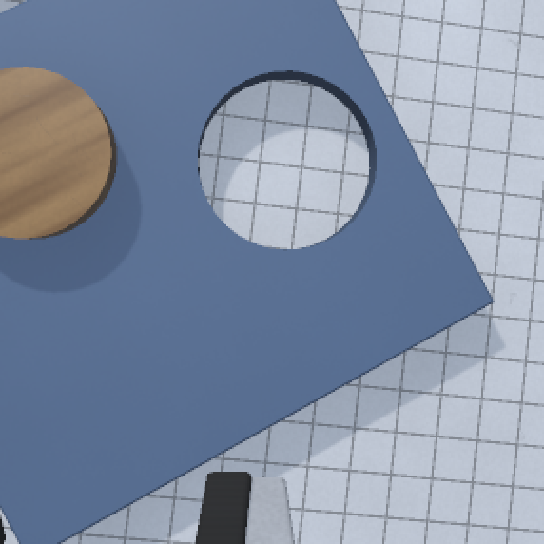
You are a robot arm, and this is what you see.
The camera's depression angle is 87 deg.
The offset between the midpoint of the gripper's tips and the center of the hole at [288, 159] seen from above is 62mm.
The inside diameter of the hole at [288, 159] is 34mm.
